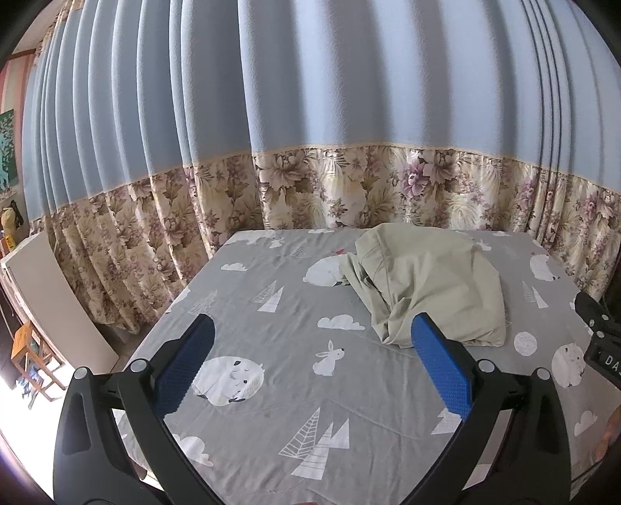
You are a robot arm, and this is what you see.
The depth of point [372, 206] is seventy-seven centimetres.
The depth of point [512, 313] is thirty-three centimetres.
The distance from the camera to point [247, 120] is sixty-five centimetres.
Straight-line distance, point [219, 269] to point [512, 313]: sixty-eight centimetres.
